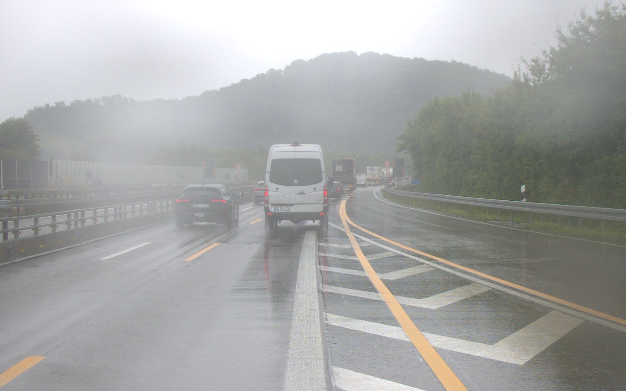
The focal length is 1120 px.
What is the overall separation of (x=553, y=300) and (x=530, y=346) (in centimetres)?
400

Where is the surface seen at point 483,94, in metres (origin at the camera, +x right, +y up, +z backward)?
(11.67, 6.52, -75.71)

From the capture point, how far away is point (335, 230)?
33.1m

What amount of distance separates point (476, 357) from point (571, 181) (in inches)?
1398

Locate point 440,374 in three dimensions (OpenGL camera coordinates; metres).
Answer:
(1.03, -1.44, -8.84)

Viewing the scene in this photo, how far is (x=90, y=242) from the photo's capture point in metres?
26.2

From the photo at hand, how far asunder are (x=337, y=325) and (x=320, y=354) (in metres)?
2.02

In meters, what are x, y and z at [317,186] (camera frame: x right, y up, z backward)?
(0.19, 0.16, -33.28)

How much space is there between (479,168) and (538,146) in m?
19.1

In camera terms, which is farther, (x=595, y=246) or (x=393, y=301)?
(x=595, y=246)

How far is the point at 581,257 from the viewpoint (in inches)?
1047

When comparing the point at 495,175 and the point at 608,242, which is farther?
the point at 495,175

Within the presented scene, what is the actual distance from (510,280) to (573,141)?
27747mm

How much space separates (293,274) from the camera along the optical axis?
3324 cm

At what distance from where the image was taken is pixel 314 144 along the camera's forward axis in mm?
33450

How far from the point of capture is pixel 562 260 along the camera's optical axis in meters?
26.9

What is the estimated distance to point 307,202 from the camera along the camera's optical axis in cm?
3327

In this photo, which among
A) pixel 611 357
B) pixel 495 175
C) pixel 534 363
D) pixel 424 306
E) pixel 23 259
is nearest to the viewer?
pixel 534 363

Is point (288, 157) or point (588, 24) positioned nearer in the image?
point (288, 157)

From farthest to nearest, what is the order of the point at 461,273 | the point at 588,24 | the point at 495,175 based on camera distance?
the point at 495,175 → the point at 588,24 → the point at 461,273

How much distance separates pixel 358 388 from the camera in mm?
8162

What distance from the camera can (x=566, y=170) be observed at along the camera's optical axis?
45762 millimetres

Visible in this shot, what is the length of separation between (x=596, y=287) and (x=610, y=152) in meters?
15.0
